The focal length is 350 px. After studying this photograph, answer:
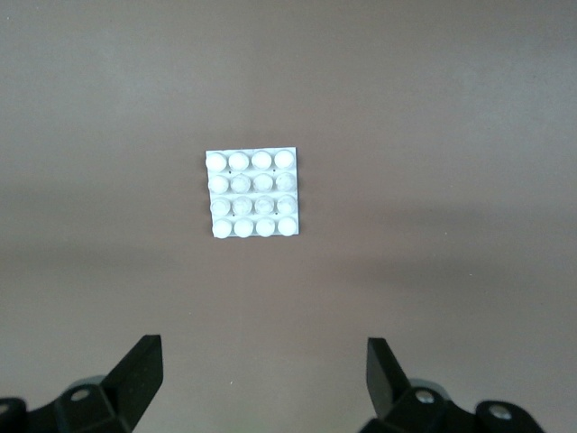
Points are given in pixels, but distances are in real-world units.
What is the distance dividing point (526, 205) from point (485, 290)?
0.469ft

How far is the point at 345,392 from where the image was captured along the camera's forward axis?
594 millimetres

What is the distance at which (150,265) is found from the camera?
0.545 meters

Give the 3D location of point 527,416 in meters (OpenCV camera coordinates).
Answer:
(0.066, 0.056, 0.097)

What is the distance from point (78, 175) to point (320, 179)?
1.172 feet

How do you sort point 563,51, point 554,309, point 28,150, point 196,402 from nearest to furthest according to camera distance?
point 563,51, point 28,150, point 554,309, point 196,402

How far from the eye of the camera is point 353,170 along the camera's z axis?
502 millimetres

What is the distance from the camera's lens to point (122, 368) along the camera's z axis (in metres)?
0.124

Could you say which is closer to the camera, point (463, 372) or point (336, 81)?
point (336, 81)

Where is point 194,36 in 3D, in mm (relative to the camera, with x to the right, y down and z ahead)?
(-129, -243, 464)

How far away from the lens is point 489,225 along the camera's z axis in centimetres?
51.6

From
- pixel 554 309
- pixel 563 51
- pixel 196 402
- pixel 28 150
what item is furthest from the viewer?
pixel 196 402

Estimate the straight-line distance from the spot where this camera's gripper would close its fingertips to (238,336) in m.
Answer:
0.437

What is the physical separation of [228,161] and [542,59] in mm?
444

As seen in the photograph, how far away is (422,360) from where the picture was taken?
57.4cm

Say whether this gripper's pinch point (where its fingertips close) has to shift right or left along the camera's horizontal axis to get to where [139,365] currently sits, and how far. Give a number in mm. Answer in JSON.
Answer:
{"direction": "left", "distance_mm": 46}

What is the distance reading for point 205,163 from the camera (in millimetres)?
506

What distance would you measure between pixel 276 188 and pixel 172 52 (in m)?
0.232

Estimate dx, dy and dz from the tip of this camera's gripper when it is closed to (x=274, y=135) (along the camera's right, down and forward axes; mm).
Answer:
(-12, -176, 330)

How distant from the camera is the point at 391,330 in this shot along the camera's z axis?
0.562 meters

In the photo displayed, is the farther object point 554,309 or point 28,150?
point 554,309

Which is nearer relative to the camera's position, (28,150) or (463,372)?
(28,150)

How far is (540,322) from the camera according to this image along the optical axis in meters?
0.551

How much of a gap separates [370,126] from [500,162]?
19.4 centimetres

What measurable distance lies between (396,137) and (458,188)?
119 mm

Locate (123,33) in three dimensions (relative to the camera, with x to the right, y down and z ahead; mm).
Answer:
(-226, -248, 465)

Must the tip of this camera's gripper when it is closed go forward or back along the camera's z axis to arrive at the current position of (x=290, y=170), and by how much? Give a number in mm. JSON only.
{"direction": "forward", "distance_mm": 334}
